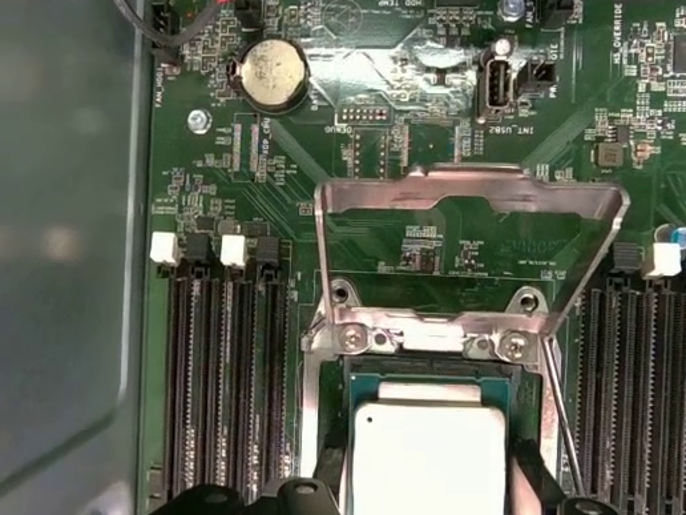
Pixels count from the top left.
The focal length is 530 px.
Query: Depth to the green motherboard at pixel x=333, y=67, please. [meters] No need to be exact. Just the number.
Result: 0.16
Query: Taking 0.1 m as the threshold, is pixel x=461, y=242 beyond it from the camera?
Result: Yes
Query: Out of pixel x=588, y=97 and pixel x=43, y=302, which is closer in?
Result: pixel x=43, y=302
Query: Pixel x=483, y=241 is how far from the camera (meters)? No need to be exact. Just the number.
Result: 0.16
Query: Could you tell me how far apart the green motherboard at pixel x=333, y=67 and pixel x=588, y=97 really are (meters)? No need to be exact. Just the number.
Result: 0.08
